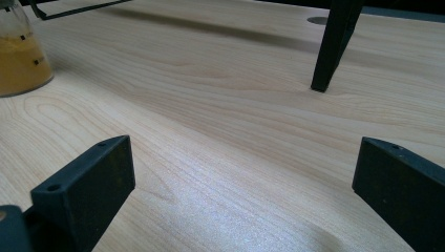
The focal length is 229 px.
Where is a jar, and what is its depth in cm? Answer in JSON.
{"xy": [18, 58], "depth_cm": 25.4}
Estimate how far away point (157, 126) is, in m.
0.220
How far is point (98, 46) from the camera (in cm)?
38.2
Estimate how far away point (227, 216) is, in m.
0.148
